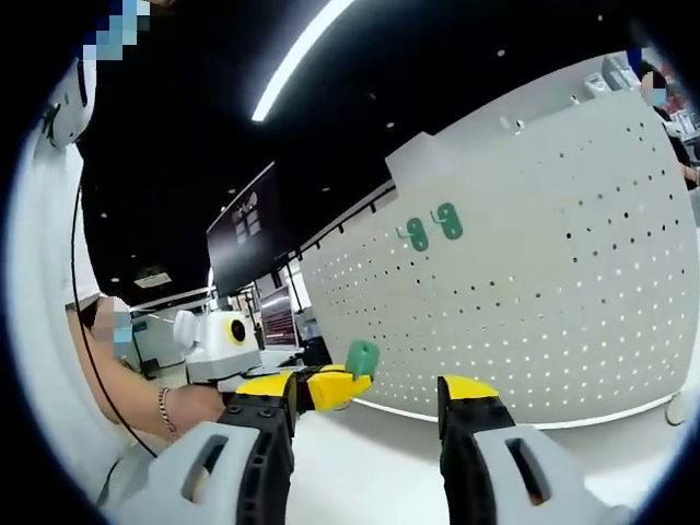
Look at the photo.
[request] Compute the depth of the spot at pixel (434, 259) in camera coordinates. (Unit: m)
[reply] ~0.288m
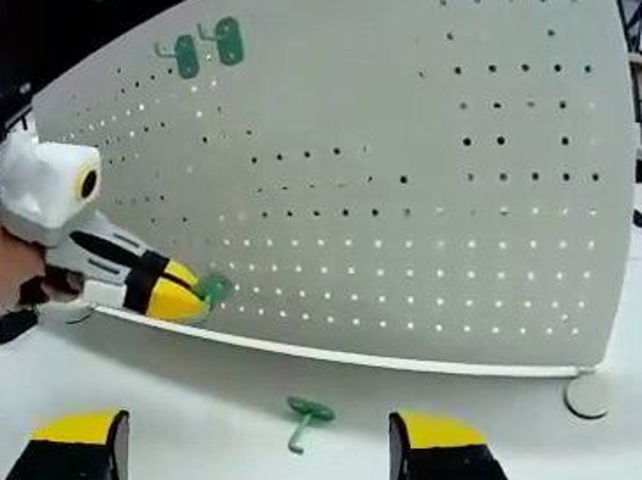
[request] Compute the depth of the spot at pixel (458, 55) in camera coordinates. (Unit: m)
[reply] ~0.230m
